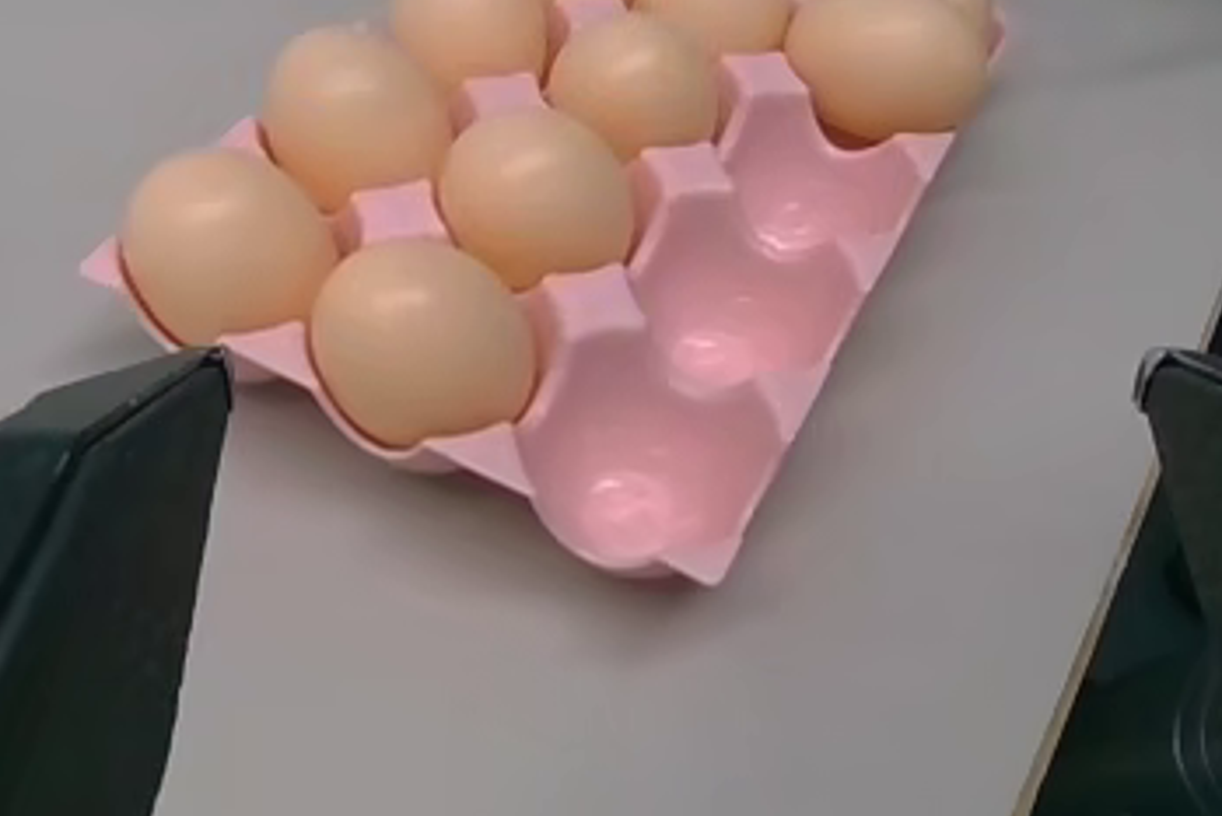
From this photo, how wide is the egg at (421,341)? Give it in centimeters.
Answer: 3.8 centimeters
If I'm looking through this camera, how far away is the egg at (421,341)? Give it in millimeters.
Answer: 239 millimeters
